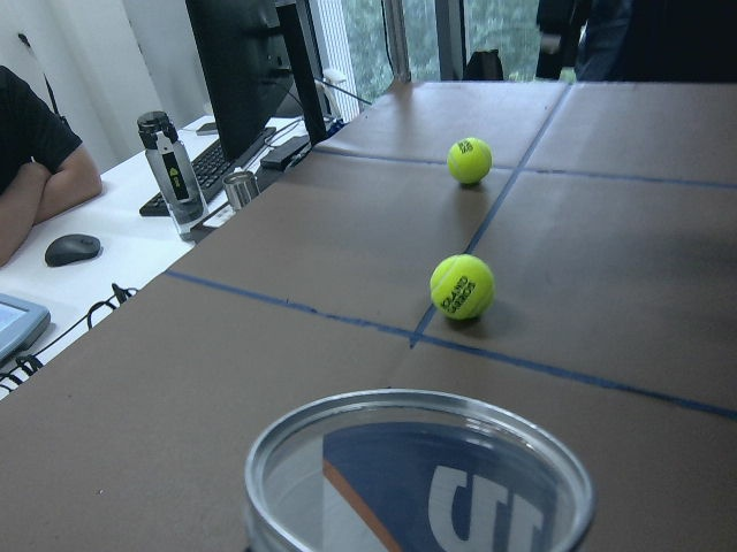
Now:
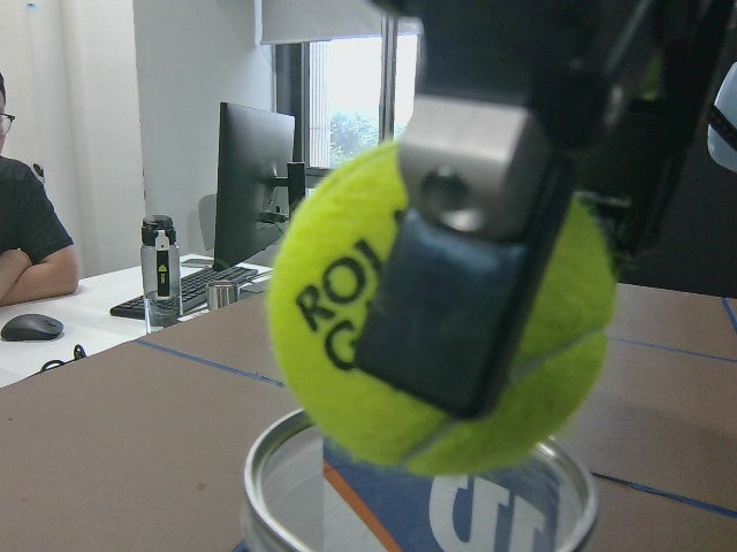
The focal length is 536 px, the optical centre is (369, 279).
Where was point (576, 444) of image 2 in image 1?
[622, 351]
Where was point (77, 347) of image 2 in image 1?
[114, 286]
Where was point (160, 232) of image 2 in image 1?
[159, 134]
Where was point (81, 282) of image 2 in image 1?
[104, 177]
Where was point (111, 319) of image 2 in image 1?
[142, 220]
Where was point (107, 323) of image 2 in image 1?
[140, 227]
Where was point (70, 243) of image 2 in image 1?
[80, 142]
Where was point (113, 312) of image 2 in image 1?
[142, 212]
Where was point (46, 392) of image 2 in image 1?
[96, 356]
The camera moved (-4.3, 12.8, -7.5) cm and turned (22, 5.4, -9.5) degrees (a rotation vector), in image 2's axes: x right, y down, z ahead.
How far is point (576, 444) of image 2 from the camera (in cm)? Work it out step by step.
Same point in image 1: (622, 351)
Lens distortion: small
Without the rotation = (622, 351) rotated by (-22, -5.4, 9.5) degrees = (560, 619)
Parallax in y = 619 − 444 = 175 px
Pixels from centre = 619 − 279 = 340 px
Depth = (focal length × move down − pixels from centre × move ahead) ÷ parallax = (536 × 12.8 − 340 × (-7.5)) ÷ 175 = (6860.8 − (-2550)) ÷ 175 = 9410.8 ÷ 175 = 53.8 cm
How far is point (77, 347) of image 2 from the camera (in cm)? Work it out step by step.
Same point in image 1: (114, 286)
Lens distortion: small
Without the rotation = (114, 286) rotated by (-22, -5.4, 9.5) degrees = (12, 455)
Parallax in y = 455 − 347 = 108 px
Pixels from centre = 455 − 279 = 176 px
Depth = (focal length × move down − pixels from centre × move ahead) ÷ parallax = (536 × 12.8 − 176 × (-7.5)) ÷ 108 = (6860.8 − (-1320)) ÷ 108 = 8180.8 ÷ 108 = 75.7 cm
